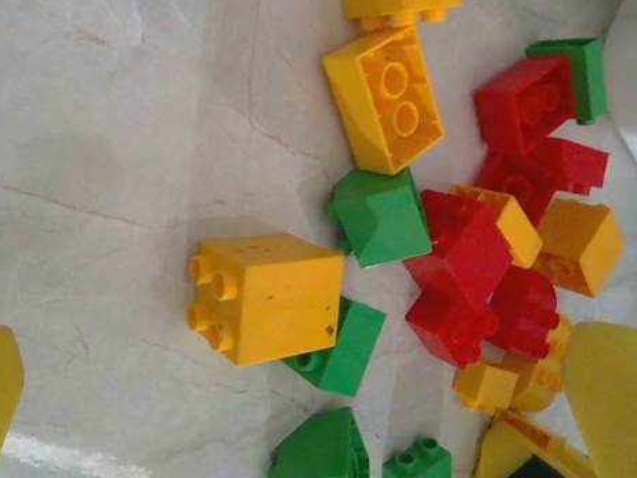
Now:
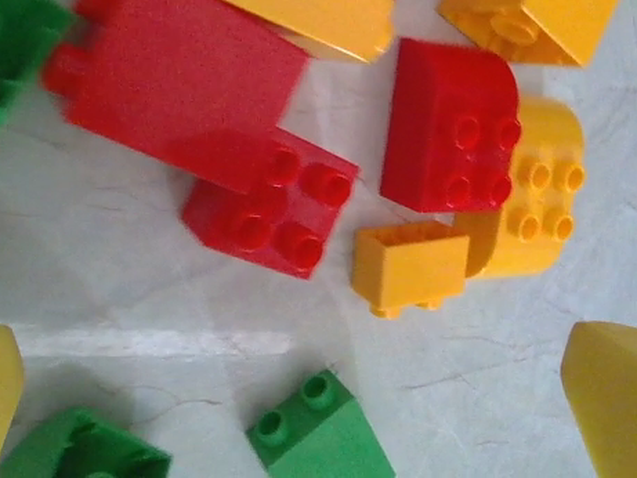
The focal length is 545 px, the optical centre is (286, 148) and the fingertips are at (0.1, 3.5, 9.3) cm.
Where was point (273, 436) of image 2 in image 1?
[406, 466]
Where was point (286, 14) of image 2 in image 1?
[513, 239]
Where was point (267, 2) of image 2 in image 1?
[509, 232]
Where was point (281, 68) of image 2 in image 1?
[502, 262]
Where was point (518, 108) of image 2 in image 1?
[556, 310]
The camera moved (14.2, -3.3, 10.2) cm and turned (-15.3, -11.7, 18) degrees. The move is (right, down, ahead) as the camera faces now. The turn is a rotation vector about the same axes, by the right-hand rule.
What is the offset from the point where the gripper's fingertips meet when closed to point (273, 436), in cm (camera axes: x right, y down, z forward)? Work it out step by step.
Same point in image 1: (406, 466)
Lens distortion: small
Without the rotation = (406, 466) rotated by (15.3, 11.7, -18) degrees = (581, 246)
Disparity in x = 581 - 273 = 308 px
Pixels from centre = 581 - 286 = 295 px
Depth = (focal length * move right - pixels from centre * move ahead) / disparity = (545 * 14.2 - 295 * 10.2) / 308 = (7739 - 3009) / 308 = 4730 / 308 = 15.4 cm
Right of the camera = (x - centre x) * depth / focal length = (273 - 286) * 15.4 / 545 = -0.4 cm
Down from the camera = (y - centre y) * depth / focal length = (436 - 148) * 15.4 / 545 = 8.1 cm
From the fingertips = (right, down, depth) - fingertips = (-0.4, 8.1, 15.4) - (0.1, 3.5, 9.3) = (-0.5, 4.6, 6.1) cm
Between the fingers? no
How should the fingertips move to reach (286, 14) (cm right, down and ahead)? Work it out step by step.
Same point in image 1: (513, 239)
Lens distortion: small
Without the rotation = (513, 239) rotated by (15.3, 11.7, -18) degrees = (656, -7)
Disparity in x = 656 - 286 = 370 px
Pixels from centre = 656 - 286 = 370 px
Depth = (focal length * move right - pixels from centre * move ahead) / disparity = (545 * 14.2 - 370 * 10.2) / 370 = (7739 - 3774) / 370 = 3965 / 370 = 10.7 cm
Right of the camera = (x - centre x) * depth / focal length = (286 - 286) * 10.7 / 545 = 0.0 cm
Down from the camera = (y - centre y) * depth / focal length = (14 - 148) * 10.7 / 545 = -2.6 cm
From the fingertips = (right, down, depth) - fingertips = (0.0, -2.6, 10.7) - (0.1, 3.5, 9.3) = (-0.1, -6.1, 1.4) cm
Between the fingers? no
